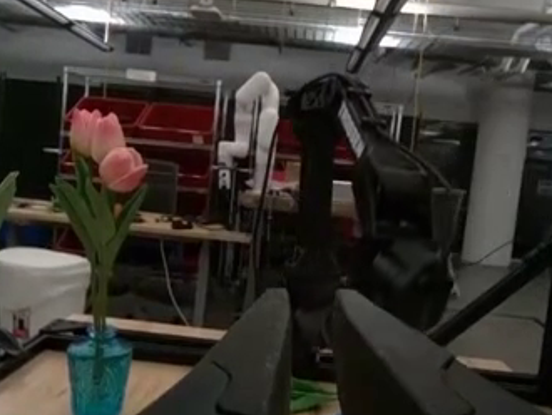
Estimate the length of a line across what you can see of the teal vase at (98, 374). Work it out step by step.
True size ≈ 6.0 cm
Opposite edges: (71, 374), (127, 374)
Size in the image = 127 − 71 = 56 px
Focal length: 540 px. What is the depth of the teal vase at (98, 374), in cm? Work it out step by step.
Distance from the camera = focal length × true size ÷ size in the image = 540 × 6.0 ÷ 56 = 57.9 cm
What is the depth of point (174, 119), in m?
4.218
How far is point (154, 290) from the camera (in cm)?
341.7
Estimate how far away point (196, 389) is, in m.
0.066
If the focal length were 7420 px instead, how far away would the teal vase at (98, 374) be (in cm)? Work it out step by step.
Distance from the camera = focal length × true size ÷ size in the image = 7420 × 6.0 ÷ 56 = 795.0 cm
